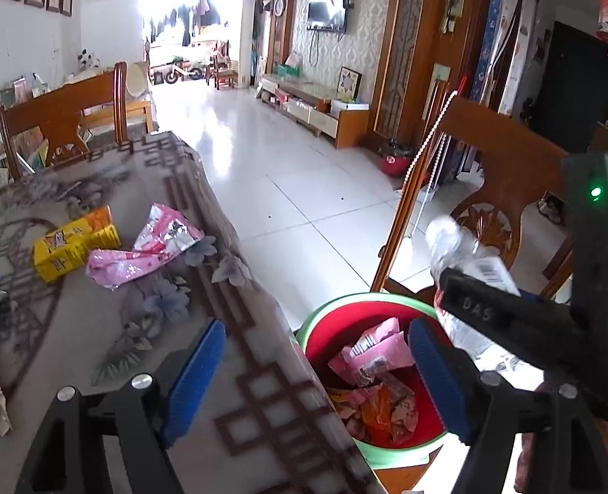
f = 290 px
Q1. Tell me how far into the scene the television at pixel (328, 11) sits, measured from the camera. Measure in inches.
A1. 95.6 in

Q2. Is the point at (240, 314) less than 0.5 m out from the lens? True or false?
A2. True

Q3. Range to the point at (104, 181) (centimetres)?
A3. 47.2 cm

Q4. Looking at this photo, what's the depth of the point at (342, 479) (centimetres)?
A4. 16.9 cm

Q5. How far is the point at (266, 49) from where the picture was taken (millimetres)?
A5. 3780 mm

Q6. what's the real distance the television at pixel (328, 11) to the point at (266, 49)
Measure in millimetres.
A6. 1668 mm

